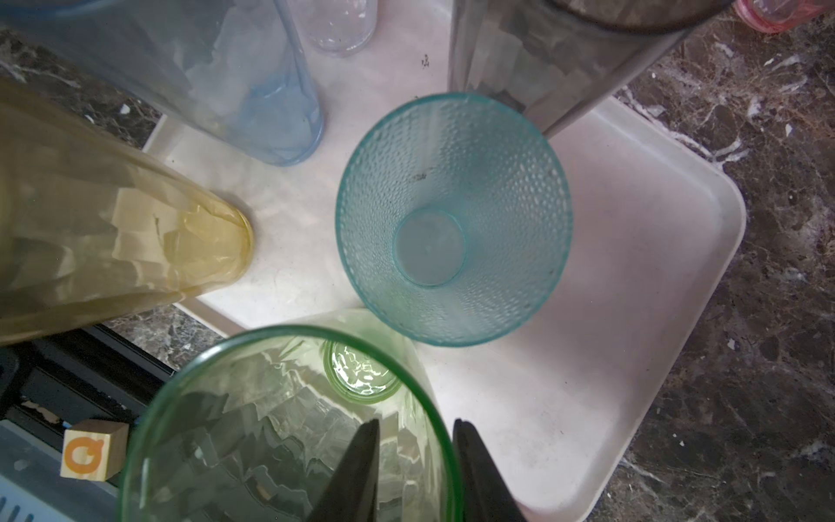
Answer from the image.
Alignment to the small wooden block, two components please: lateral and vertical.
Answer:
21.1 centimetres left, 9.4 centimetres down
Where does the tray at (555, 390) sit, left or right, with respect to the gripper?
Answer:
Right
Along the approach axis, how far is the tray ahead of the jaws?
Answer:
9.2 centimetres
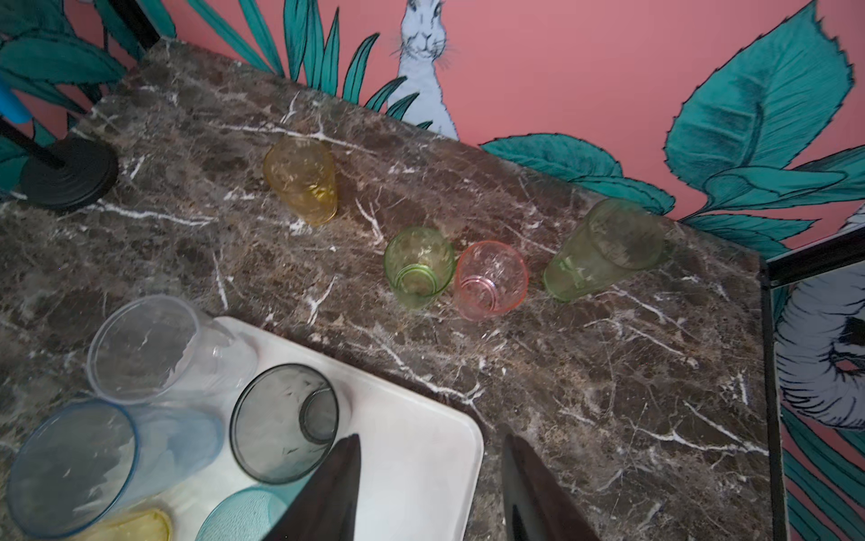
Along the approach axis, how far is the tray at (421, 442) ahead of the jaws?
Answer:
18.5 centimetres
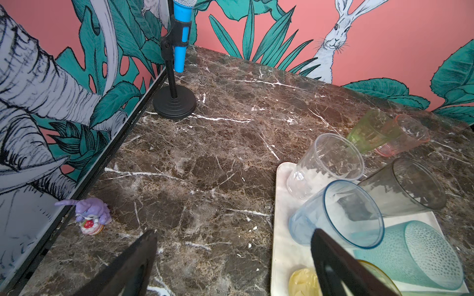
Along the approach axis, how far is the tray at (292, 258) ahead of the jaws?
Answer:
12.3 centimetres
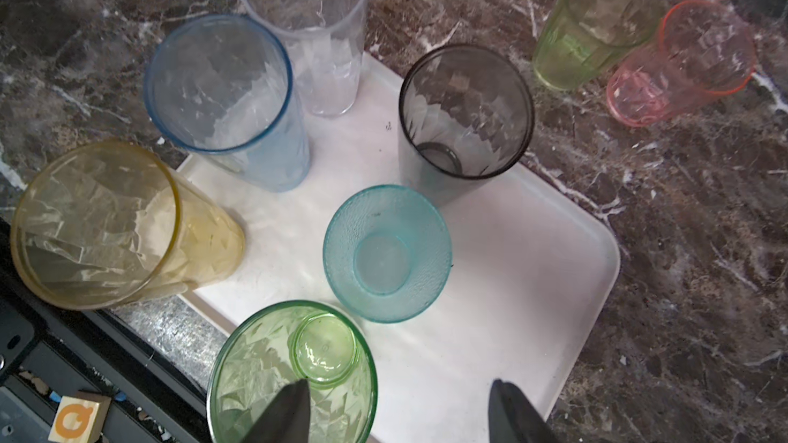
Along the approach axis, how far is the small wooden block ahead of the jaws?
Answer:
12.1 centimetres
